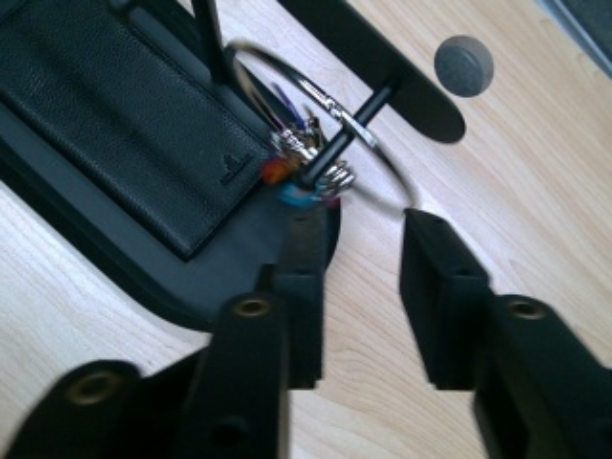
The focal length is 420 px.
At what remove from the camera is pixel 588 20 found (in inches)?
41.22

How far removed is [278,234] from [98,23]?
0.189 m

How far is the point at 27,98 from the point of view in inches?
11.09

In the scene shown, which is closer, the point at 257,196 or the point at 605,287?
the point at 257,196

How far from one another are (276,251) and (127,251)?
3.95 inches

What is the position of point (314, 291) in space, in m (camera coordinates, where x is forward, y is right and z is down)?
(0.078, 0.002, 0.012)

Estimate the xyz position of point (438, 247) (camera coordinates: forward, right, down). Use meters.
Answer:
(0.086, 0.028, 0.004)

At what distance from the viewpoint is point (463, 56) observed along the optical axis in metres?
0.317

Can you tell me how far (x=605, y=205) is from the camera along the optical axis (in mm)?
324

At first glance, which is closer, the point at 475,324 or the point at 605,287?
the point at 475,324

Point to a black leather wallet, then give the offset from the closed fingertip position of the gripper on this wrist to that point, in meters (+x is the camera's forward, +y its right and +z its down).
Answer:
(115,106), offset (0.179, -0.145, -0.091)

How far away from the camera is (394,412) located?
0.303 metres

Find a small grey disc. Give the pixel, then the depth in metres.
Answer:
(465, 64), 0.317 metres

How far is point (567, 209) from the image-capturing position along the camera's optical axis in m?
0.321

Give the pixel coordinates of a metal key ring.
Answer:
(375, 144)

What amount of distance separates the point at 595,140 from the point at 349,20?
12.17 inches

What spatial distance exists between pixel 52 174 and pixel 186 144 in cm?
9.0

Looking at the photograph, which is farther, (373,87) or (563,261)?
(563,261)

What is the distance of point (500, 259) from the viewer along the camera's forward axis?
0.315m

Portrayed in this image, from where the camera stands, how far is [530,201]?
31.8 centimetres
